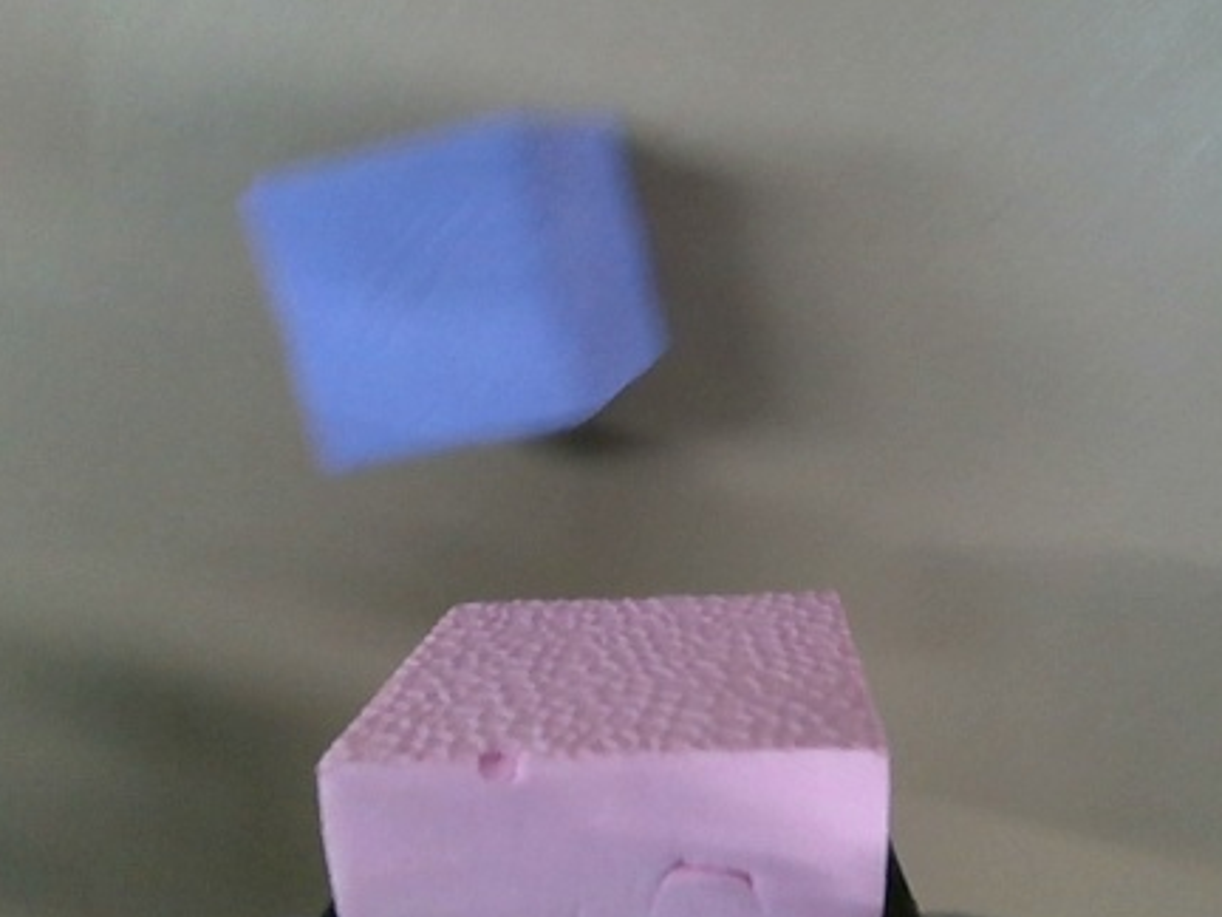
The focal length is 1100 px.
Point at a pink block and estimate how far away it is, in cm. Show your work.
Pixel: (606, 810)
Opposite edges: (329, 858), (883, 858)
Size in pixels = 883 − 329 = 554 px
Real size ≈ 5.9 cm
Distance = focal length × real size ÷ size in pixels = 1100 × 5.9 ÷ 554 = 11.7 cm
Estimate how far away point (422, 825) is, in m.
0.115
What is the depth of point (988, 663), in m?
0.266
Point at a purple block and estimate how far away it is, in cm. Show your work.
Pixel: (456, 273)
Opposite edges: (424, 137), (499, 439)
Size in pixels = √((499 − 424)² + (439 − 137)²) = 311 px
Real size ≈ 5.2 cm
Distance = focal length × real size ÷ size in pixels = 1100 × 5.2 ÷ 311 = 18.4 cm
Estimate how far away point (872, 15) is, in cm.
23.2
